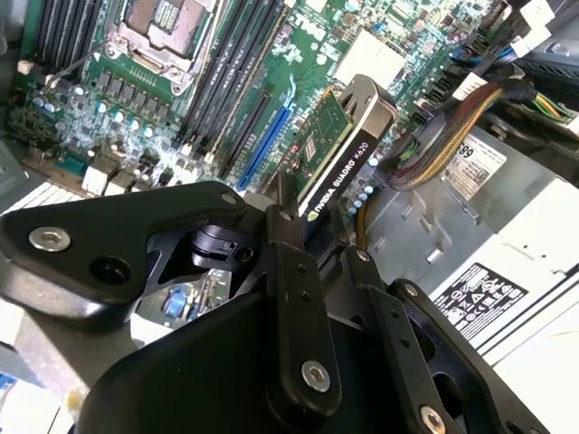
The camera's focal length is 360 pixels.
**Tell me if the gpu @ (336,154) is nearer to the camera than 7 cm. Yes or no?**
No.

**Pixel (82,49) — depth? Roughly is fine.**
Around 28 cm.

**ok so pixel (248,213) and pixel (501,90), which one is further away from the camera in this shot**
Pixel (501,90).

**How far does pixel (128,278) lie from the point of view of this shot? Roughly is fine.**
Around 7 cm.

